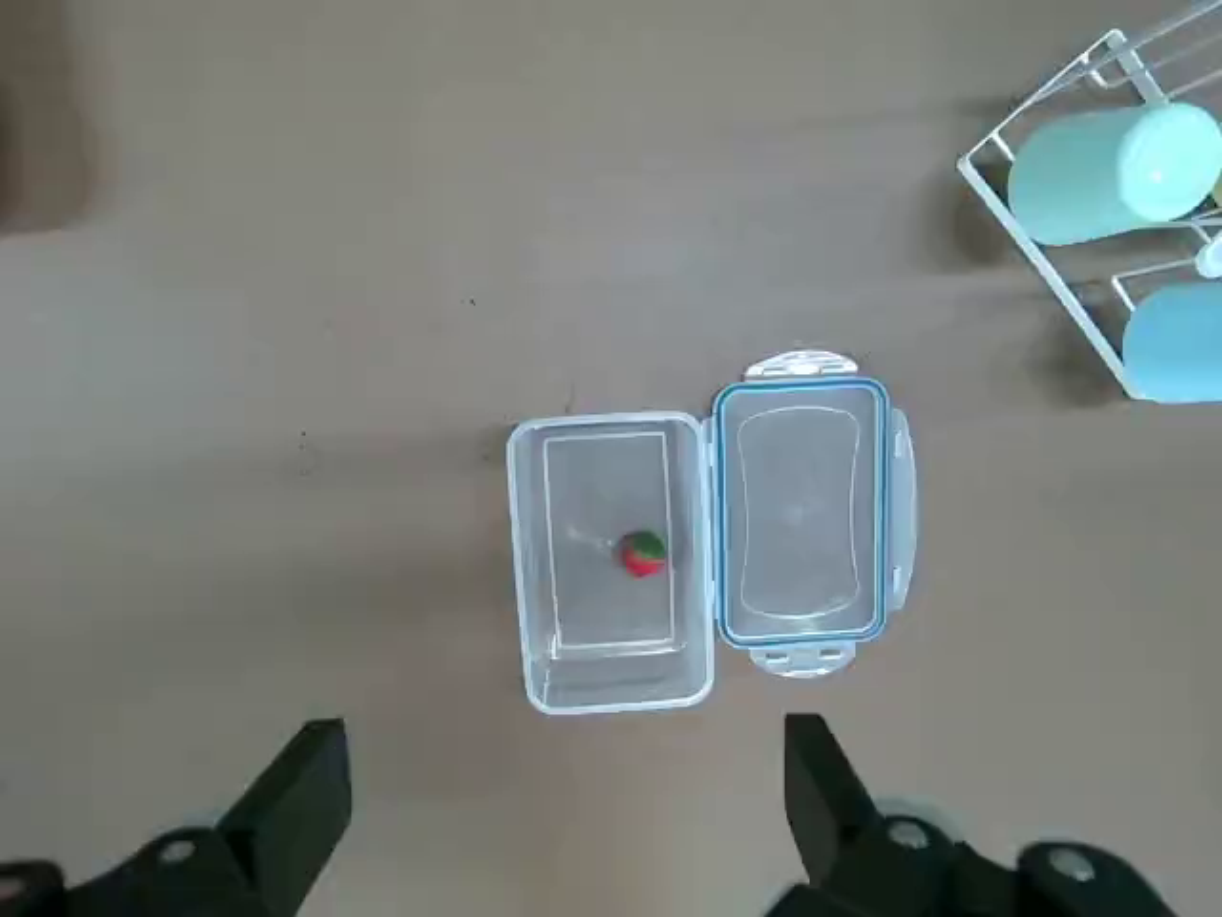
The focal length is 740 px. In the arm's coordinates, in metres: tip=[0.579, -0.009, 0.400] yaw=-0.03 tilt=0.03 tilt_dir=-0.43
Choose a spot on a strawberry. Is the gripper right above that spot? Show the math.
Strawberry: pixel (640, 553)
Going straight down, the gripper lands at: (587, 467)
Gap right in the picture ≈ 0.038 m
Gap up in the picture ≈ -0.061 m
Picture right, in the arm's axes = (cos(yaw), sin(yaw)) = (cos(-0.03), sin(-0.03)) = (1.000, -0.030)
Picture up, in the arm's axes = (-sin(yaw), cos(yaw)) = (0.030, 1.000)
Move = gap right * picture right + gap up * picture up = 0.038 * (1.000, -0.030) + (-0.061) * (0.030, 1.000) = (0.036, -0.062) m
Target = tip + move = (0.579, -0.009) + (0.036, -0.062) = (0.615, -0.071) m
Distance to move = sqrt(0.036^2 + (-0.062)^2) = 0.072 m
Lined up (within 0.02 m)? 0.072 >= 0.02, so no
